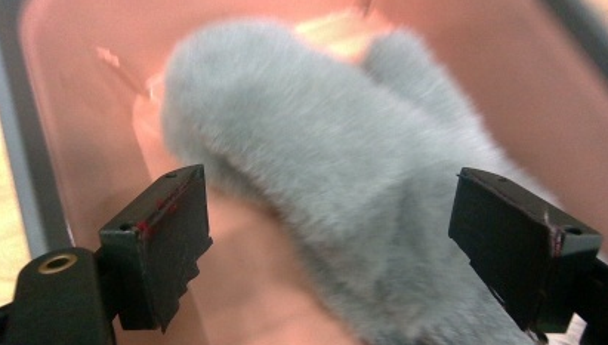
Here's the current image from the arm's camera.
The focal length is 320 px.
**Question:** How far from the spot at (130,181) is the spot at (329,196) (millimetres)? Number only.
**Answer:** 97

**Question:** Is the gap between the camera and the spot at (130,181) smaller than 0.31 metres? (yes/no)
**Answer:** Yes

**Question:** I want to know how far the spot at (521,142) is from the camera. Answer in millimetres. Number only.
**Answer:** 157

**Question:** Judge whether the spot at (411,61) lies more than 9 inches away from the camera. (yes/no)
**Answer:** No

